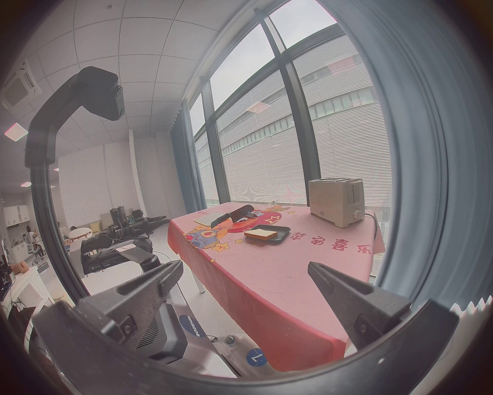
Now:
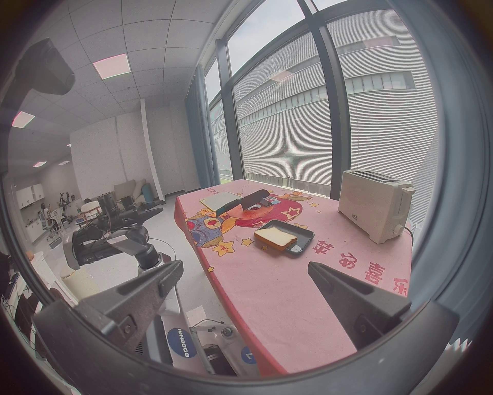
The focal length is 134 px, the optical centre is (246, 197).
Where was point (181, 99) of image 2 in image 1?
[168, 131]
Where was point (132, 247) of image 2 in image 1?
[139, 255]
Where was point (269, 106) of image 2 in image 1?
[249, 135]
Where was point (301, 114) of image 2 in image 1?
[275, 141]
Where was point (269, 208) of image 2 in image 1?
[255, 219]
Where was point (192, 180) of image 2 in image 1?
[179, 209]
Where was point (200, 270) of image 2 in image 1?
[195, 291]
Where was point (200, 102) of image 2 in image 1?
[185, 133]
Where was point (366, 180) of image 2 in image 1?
[325, 184]
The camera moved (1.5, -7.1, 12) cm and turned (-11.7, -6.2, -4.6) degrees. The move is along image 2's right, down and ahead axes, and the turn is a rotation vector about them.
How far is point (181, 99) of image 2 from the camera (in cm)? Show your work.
Same point in image 1: (168, 131)
Lens distortion: too large to triangulate
Estimated depth ≈ 303.4 cm
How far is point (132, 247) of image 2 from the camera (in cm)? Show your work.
Same point in image 1: (139, 255)
Lens distortion: too large to triangulate
Estimated depth ≈ 34.4 cm
